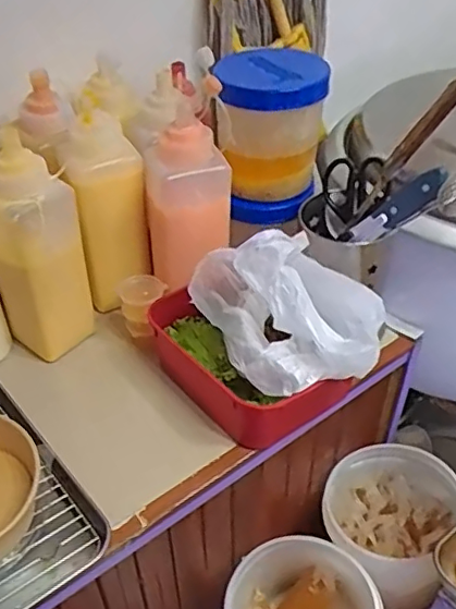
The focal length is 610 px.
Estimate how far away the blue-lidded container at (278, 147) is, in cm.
65.7
